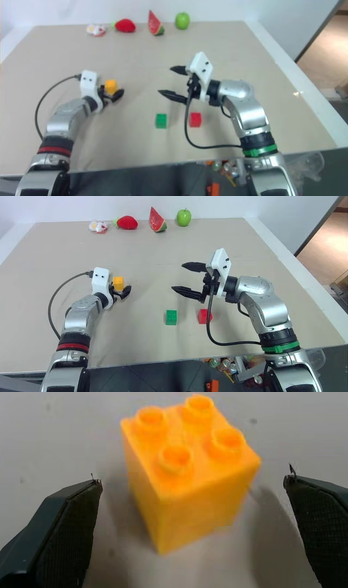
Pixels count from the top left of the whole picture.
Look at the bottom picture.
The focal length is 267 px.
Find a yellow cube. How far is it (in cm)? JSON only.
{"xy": [188, 472], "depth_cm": 7.3}
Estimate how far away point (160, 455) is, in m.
0.073
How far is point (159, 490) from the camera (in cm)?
7.1
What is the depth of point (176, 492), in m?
0.071
